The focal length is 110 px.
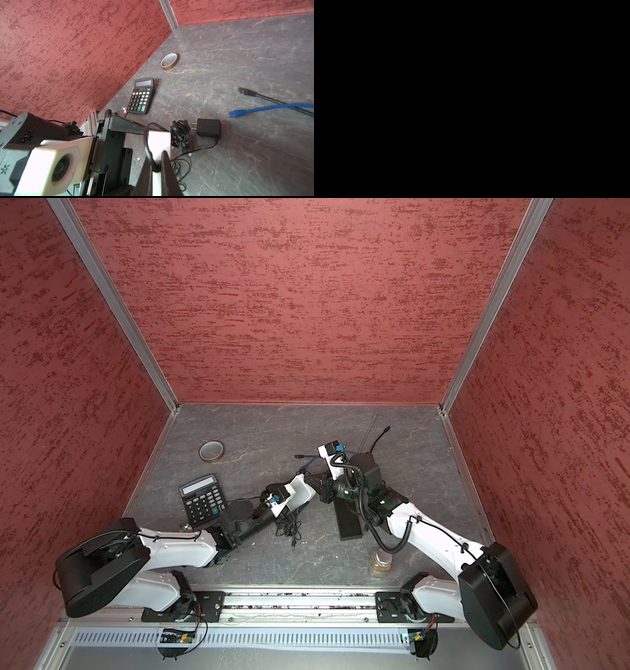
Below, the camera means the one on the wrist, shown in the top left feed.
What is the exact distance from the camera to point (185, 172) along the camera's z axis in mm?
253

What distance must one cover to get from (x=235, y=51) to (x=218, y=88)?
5.70 inches

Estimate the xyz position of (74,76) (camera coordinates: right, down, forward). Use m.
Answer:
(-0.417, -0.090, 0.570)

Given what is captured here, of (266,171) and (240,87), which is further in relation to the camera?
(240,87)

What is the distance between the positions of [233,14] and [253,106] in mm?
407

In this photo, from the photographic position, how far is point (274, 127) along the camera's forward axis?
0.214 meters

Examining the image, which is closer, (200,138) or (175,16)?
(200,138)

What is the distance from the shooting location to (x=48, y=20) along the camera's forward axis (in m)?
0.456

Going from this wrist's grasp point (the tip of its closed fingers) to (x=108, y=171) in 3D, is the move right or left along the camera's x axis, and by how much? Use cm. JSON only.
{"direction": "left", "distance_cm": 6.4}

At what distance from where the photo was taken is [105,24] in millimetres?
559

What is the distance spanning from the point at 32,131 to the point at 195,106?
1.108 feet

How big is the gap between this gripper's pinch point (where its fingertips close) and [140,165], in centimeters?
27.1

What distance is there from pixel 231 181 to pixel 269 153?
0.274 ft

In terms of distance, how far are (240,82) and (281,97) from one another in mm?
80

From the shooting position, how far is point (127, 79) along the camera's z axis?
72.5 cm

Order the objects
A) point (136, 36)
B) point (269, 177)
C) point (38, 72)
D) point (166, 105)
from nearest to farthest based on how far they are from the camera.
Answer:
point (269, 177), point (166, 105), point (38, 72), point (136, 36)

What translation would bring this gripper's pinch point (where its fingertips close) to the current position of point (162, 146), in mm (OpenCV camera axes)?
(8, -4, 11)

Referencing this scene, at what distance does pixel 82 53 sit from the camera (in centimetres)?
55.1

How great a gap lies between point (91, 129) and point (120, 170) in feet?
1.653

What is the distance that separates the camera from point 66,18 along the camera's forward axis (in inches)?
18.85

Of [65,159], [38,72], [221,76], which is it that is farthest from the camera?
[38,72]

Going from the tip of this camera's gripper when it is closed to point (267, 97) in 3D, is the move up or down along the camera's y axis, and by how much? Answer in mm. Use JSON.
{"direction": "up", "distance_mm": 46}

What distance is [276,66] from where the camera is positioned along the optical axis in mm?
268

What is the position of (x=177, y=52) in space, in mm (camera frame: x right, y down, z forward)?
(109, -193, 538)

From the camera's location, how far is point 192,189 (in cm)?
23.0

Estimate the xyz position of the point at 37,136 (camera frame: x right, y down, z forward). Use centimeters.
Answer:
(-16.1, 5.2, 15.0)

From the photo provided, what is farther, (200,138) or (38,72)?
(38,72)
